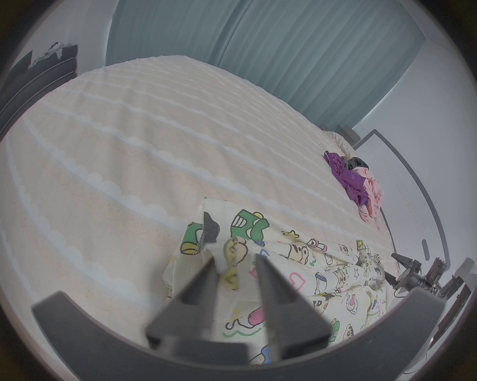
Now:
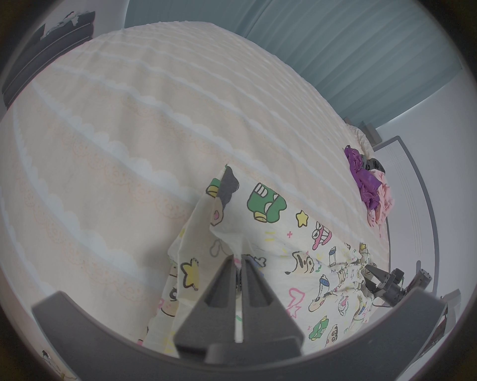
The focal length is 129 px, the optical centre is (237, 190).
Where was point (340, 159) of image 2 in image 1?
[320, 166]
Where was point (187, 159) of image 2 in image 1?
[172, 191]
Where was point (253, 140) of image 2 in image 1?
[231, 166]
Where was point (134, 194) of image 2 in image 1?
[128, 227]
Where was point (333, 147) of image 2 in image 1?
[311, 156]
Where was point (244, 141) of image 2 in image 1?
[222, 168]
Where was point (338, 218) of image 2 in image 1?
[327, 221]
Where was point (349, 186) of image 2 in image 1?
[334, 189]
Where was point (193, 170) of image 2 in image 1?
[178, 201]
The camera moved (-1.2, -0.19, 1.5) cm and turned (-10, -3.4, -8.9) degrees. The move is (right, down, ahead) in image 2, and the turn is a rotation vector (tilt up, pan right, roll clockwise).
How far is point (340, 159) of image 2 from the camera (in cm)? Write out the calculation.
Same point in image 1: (320, 166)
Lens distortion: too large to triangulate
Depth ~ 36.3 cm
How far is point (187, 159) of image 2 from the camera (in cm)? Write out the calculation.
Same point in image 1: (172, 191)
Lens distortion: small
Without the rotation = (172, 191) rotated by (10, 3.4, 8.9) degrees = (182, 159)
Shift in x = 182 - 187 = -5 px, too small to triangulate
Depth ~ 12.4 cm
